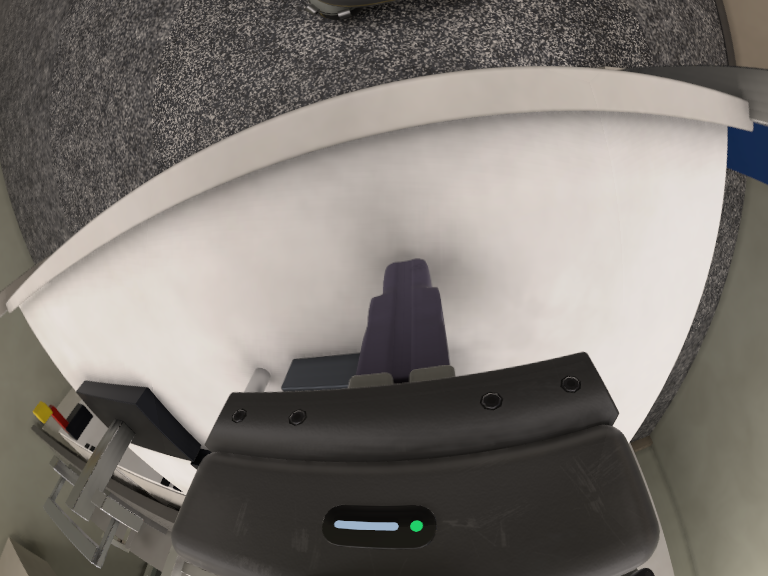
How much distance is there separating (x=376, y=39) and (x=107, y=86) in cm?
122.6

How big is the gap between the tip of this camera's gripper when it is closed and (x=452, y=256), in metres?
0.030

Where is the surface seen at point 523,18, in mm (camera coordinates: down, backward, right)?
(-851, -619, 441)

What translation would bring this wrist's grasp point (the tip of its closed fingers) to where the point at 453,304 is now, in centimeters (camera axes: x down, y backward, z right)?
(1.1, -2.5, 2.8)

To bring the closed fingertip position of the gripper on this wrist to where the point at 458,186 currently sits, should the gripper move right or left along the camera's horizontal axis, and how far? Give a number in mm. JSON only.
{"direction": "right", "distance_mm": 23}

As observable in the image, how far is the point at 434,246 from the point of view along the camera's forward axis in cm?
16.0

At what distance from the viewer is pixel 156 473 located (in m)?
0.595

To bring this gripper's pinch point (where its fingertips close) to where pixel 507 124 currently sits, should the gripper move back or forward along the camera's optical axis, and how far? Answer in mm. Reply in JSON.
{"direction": "back", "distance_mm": 30}

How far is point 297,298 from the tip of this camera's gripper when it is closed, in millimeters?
75

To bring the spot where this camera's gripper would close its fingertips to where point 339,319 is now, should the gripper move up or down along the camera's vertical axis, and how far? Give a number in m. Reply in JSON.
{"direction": "down", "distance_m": 0.022}

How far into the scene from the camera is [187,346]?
22.1cm

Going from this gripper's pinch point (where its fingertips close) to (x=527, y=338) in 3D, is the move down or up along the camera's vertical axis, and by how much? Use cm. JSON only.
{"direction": "down", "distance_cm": 3.6}

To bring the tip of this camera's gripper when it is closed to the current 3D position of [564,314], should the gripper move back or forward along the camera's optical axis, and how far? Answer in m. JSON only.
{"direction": "forward", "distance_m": 0.023}

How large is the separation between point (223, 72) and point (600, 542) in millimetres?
1233

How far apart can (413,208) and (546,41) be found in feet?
3.390

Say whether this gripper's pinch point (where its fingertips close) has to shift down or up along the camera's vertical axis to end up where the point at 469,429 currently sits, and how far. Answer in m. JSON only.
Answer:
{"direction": "down", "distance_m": 0.029}

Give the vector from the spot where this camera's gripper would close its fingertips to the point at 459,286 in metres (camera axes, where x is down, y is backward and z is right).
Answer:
(0.001, -0.019, 0.030)

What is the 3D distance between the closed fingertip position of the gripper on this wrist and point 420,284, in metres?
0.030

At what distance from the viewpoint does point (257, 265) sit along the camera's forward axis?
0.174 meters

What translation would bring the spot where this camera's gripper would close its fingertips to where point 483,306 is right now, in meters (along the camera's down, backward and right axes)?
(0.013, -0.024, 0.047)
